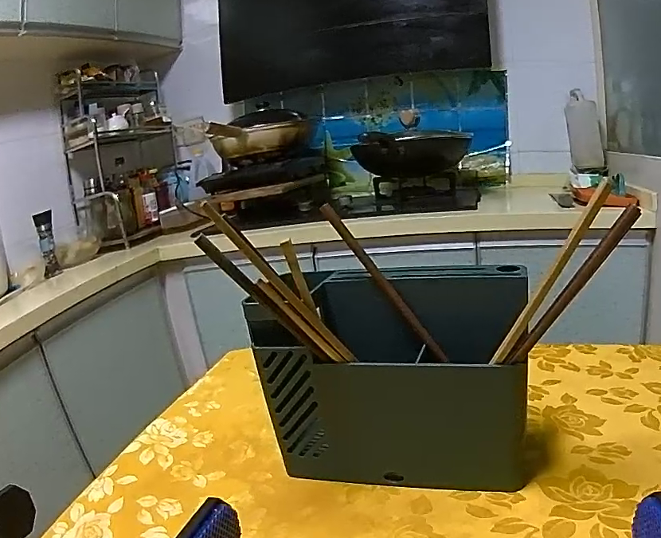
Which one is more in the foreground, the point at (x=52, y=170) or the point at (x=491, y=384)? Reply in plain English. The point at (x=491, y=384) is closer to the camera.
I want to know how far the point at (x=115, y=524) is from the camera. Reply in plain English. Close to 37 centimetres.
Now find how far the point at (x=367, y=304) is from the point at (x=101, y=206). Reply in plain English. Close to 129 centimetres.
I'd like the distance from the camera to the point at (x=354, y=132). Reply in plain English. Roughly 158 centimetres from the viewpoint.
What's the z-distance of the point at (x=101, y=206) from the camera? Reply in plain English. Estimated at 141 centimetres.
